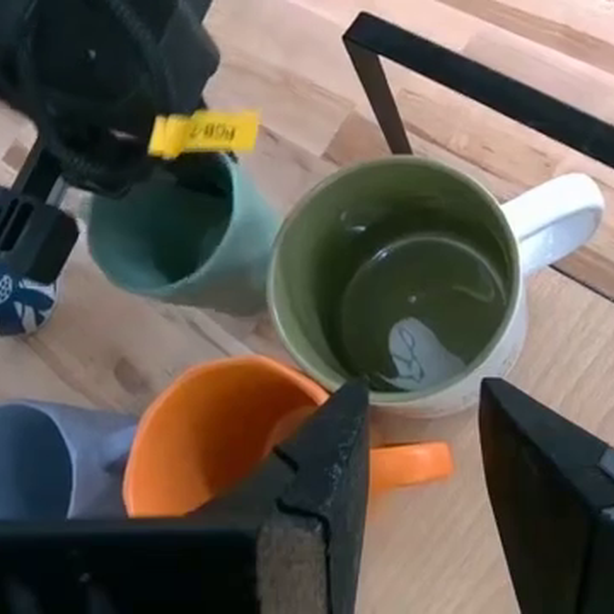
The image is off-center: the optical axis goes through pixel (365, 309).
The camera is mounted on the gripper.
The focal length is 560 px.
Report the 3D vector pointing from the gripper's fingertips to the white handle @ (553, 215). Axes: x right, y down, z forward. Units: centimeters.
[5.5, -5.2, 9.4]

